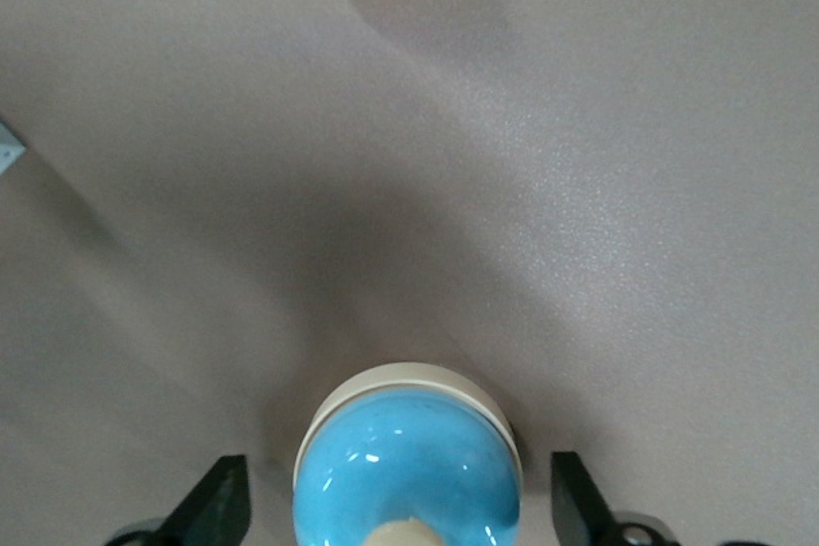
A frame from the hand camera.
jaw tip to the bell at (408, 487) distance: 5.2 cm
